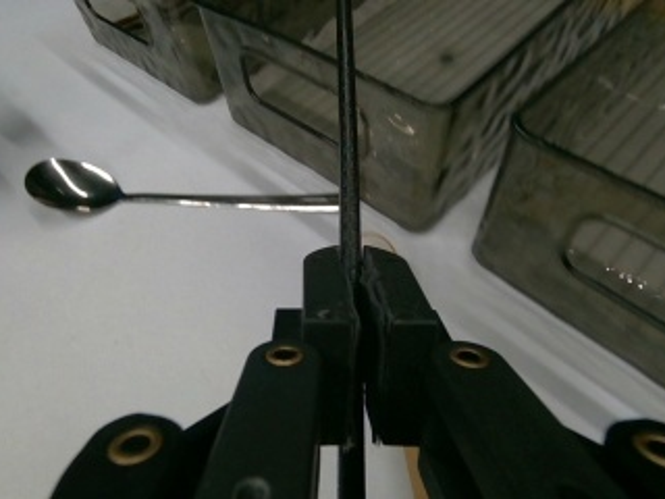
Q: Report the depth value at pixel [279, 152]. Reply in plain English.
A: Measured from the camera, pixel [279, 152] is 0.26 m away.
Q: Say the depth of pixel [537, 339]. Reply in plain English.
A: The estimated depth of pixel [537, 339] from the camera is 0.19 m.
Q: At what distance from the camera does pixel [127, 412] appear? Reply in plain English.
A: Pixel [127, 412] lies at roughly 0.18 m from the camera.
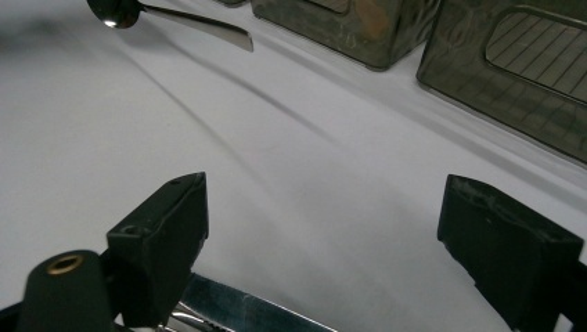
Q: Report the depth value at pixel [431, 123]. Reply in plain English.
A: Measured from the camera, pixel [431, 123] is 0.18 m away.
Q: Say the depth of pixel [114, 104]. Reply in plain English.
A: The estimated depth of pixel [114, 104] from the camera is 0.21 m.
Q: At what distance from the camera does pixel [584, 217] appear? Reply in plain English.
A: Pixel [584, 217] lies at roughly 0.14 m from the camera.
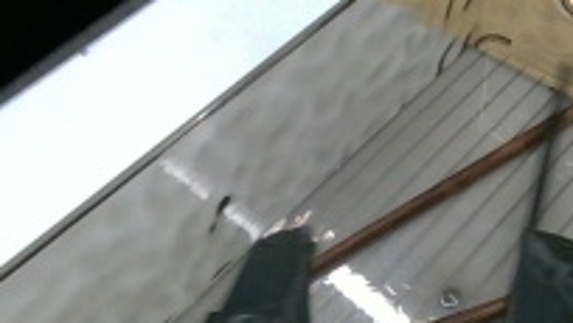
Q: Report the depth value at pixel [571, 12]. Reply in plain English.
A: Measured from the camera, pixel [571, 12] is 0.25 m away.
Q: Say the depth of pixel [223, 195]. Reply in plain English.
A: The estimated depth of pixel [223, 195] from the camera is 0.22 m.
Q: At what distance from the camera does pixel [77, 94] appear? Reply in plain English.
A: Pixel [77, 94] lies at roughly 0.32 m from the camera.
